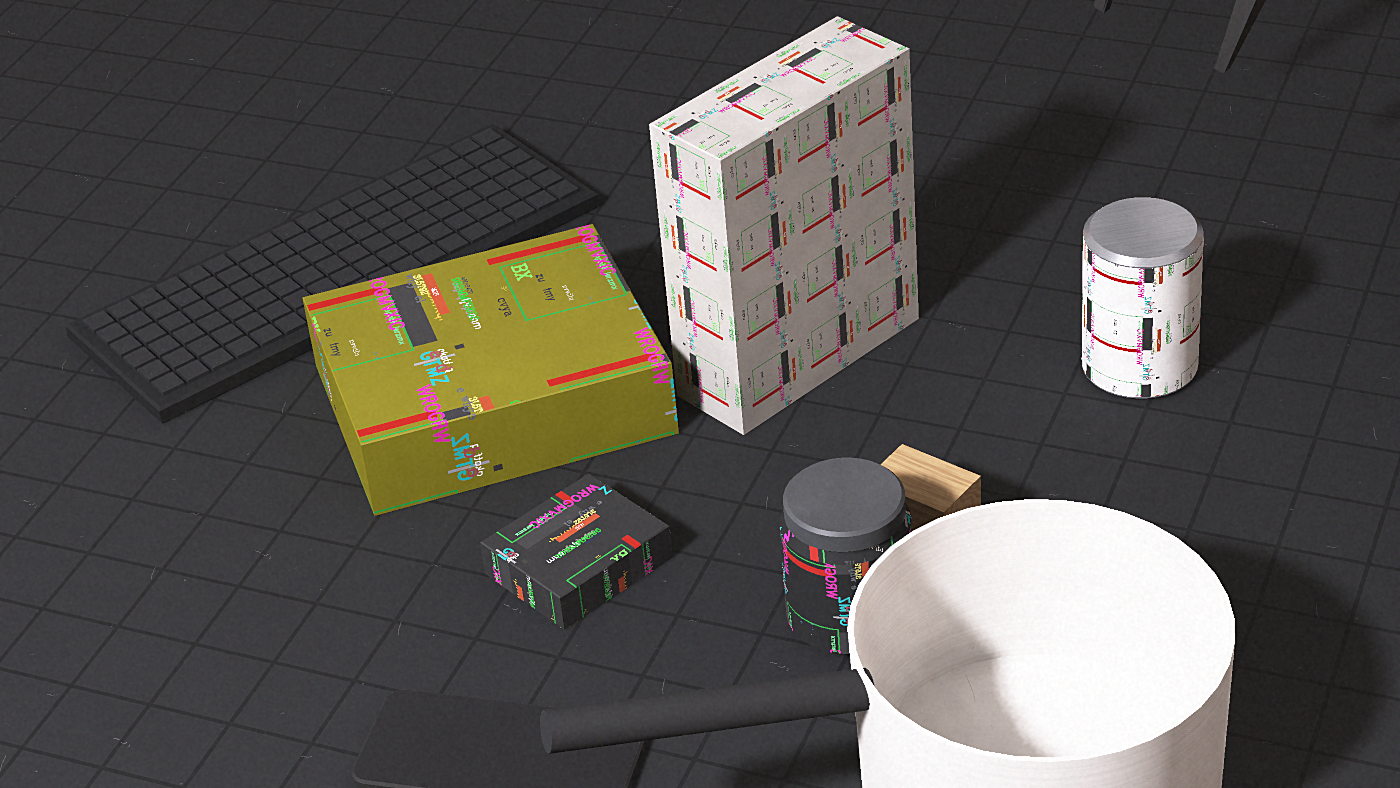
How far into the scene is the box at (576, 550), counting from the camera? 5.5 ft
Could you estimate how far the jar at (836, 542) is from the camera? 5.2 ft
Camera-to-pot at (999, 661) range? 5.3 ft
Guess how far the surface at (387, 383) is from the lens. 5.8 ft
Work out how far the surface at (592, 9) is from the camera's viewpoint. 7.3 ft
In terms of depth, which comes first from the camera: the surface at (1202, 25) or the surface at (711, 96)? the surface at (711, 96)
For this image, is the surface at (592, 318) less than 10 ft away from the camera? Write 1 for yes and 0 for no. 1
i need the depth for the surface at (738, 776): 5.1 ft
